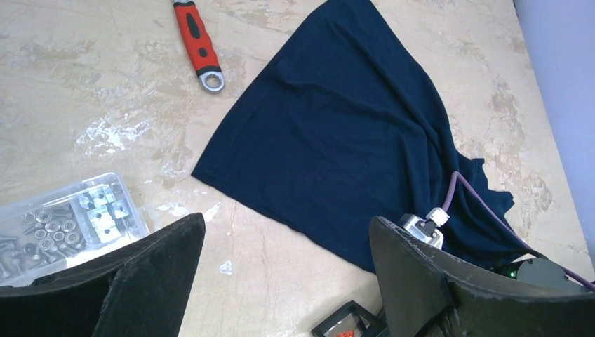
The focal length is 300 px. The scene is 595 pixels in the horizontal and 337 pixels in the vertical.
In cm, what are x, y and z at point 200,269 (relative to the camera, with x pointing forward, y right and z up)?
(36.4, -12.2, -12.0)

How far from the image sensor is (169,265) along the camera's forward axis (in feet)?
0.353

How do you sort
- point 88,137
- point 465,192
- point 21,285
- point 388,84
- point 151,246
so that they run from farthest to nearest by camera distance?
point 388,84, point 465,192, point 88,137, point 21,285, point 151,246

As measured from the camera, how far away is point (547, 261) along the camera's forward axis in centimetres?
31.6

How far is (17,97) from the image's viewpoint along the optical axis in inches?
13.05

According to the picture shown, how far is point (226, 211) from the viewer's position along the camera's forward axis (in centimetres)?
39.0

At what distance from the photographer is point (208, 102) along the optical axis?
1.346 feet

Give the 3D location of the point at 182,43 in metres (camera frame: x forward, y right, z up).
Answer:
(0.414, -0.164, 0.174)

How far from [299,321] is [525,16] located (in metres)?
0.906

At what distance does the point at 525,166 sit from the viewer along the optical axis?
635 millimetres

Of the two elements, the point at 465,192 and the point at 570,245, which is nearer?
the point at 465,192

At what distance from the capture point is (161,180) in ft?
1.209

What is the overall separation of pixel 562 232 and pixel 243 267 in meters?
0.676

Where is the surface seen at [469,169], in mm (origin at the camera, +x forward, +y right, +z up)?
(558, 312, 0)

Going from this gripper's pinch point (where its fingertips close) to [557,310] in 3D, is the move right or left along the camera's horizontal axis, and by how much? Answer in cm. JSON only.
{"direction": "right", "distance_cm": 4.5}

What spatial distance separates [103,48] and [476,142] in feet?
2.100

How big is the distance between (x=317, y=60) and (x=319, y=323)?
0.389 metres

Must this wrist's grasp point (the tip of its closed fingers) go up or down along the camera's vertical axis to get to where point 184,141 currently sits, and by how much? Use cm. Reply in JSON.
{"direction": "up", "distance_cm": 6.1}

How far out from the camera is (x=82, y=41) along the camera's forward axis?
0.368 m

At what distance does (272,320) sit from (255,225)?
122 millimetres

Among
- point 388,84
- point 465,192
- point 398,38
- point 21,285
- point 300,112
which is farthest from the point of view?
point 398,38

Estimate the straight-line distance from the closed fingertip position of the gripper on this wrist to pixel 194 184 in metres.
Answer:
0.267

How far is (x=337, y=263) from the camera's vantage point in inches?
17.01

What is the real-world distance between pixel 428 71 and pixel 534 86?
1.088 ft

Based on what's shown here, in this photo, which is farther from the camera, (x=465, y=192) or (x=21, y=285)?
(x=465, y=192)

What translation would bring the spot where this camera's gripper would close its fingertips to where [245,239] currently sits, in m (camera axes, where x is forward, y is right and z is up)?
(0.243, -0.065, -0.065)

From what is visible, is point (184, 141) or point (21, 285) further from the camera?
point (184, 141)
